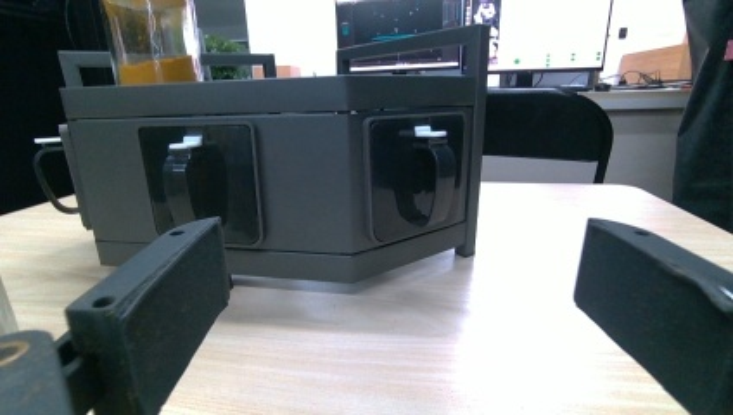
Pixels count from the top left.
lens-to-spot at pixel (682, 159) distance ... 120.7 centimetres
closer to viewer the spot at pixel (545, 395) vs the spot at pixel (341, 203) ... The spot at pixel (545, 395)
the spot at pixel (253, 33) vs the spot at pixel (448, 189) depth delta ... 377.9 centimetres
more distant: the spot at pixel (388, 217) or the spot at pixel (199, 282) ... The spot at pixel (388, 217)
